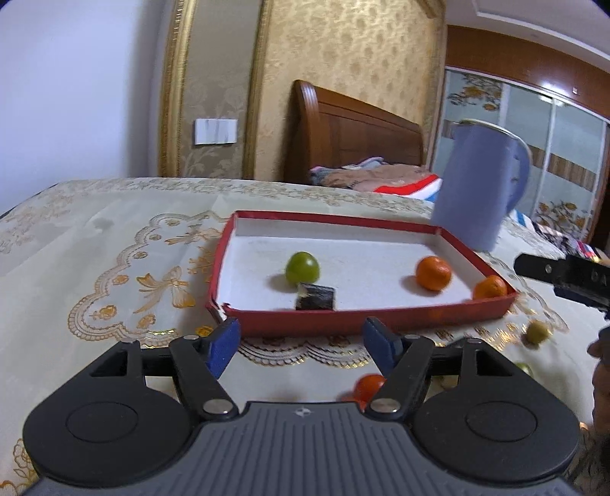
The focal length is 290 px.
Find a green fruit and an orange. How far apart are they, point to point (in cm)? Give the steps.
Green fruit: at (301, 267), depth ≈ 27.5 cm
Orange: at (433, 272), depth ≈ 29.7 cm
Difference in the image plane ≈ 14.8 cm
Depth difference = 29.7 − 27.5 = 2.2 cm
Straight-line distance = √(difference in the image plane² + depth difference²) = √(14.8² + 2.2²) = 15.0 cm
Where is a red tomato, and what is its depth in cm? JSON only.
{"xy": [367, 386], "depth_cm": 16.4}
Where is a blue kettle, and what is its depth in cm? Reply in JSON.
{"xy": [479, 188], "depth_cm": 42.9}
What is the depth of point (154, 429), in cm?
4.7
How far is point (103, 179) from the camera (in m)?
0.58
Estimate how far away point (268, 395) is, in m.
0.17
